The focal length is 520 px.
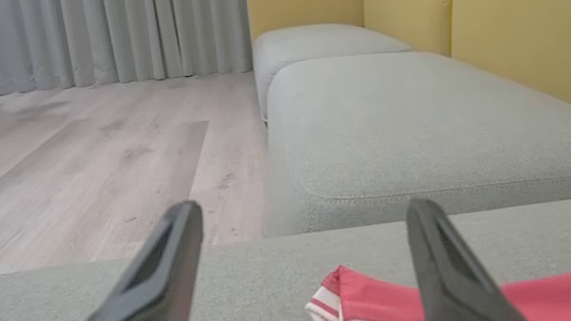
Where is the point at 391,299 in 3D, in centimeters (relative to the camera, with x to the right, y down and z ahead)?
(6.3, 8.2, 30.6)

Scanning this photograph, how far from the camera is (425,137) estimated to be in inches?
29.18

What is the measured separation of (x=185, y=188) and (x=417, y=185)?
109.9cm

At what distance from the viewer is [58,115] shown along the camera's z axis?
2799 mm

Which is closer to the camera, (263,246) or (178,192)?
(263,246)

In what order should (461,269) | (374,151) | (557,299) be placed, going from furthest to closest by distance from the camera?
(374,151) > (557,299) > (461,269)

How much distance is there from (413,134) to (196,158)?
4.096 feet

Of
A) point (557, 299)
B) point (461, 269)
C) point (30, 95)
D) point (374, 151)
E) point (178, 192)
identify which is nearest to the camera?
point (461, 269)

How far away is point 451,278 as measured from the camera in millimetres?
82

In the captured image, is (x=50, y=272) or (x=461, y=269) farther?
(x=50, y=272)

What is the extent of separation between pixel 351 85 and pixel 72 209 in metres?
0.939

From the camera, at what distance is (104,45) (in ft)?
11.751

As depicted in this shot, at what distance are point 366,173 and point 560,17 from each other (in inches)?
26.17

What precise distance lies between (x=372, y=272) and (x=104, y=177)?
1573 millimetres

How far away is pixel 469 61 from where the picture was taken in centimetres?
151.7

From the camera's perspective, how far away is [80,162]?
6.523 feet

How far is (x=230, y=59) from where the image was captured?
3667 mm

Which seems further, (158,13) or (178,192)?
(158,13)

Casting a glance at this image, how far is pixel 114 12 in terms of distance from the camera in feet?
11.562

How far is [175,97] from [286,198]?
2.384 meters

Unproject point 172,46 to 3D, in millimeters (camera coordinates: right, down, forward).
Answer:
(-768, -778, 3615)

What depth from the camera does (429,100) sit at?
925mm

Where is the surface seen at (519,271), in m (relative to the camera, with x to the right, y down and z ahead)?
(0.164, 0.078, 0.359)
